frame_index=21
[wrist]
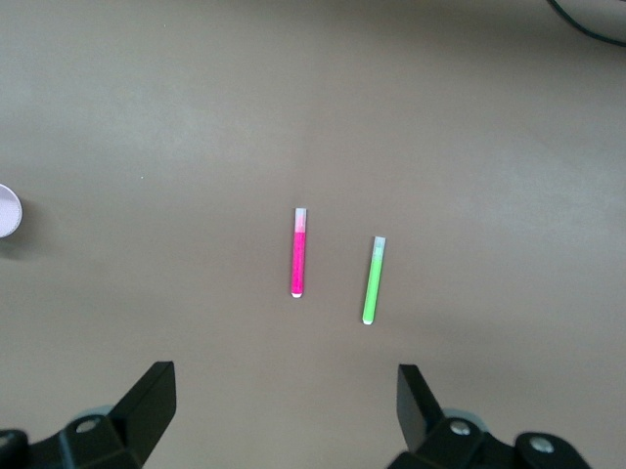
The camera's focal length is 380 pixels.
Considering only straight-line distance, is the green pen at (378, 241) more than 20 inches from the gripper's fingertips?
No
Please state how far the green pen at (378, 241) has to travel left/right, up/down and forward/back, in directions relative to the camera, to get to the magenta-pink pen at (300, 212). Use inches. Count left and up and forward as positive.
(5, 2, 0)
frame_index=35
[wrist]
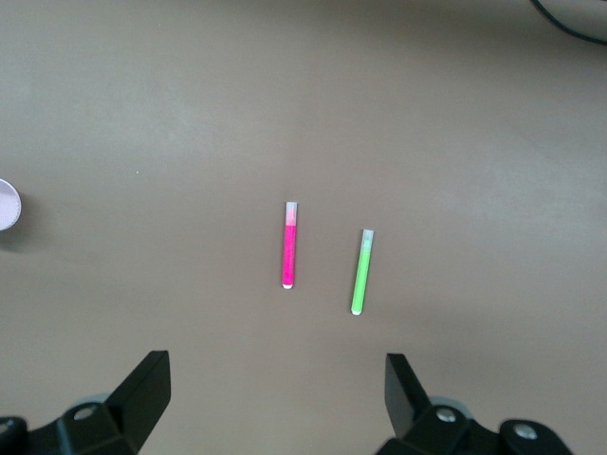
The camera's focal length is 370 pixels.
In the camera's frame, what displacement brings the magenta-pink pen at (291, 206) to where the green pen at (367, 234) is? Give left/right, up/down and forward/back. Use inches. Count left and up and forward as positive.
(-5, -2, 0)
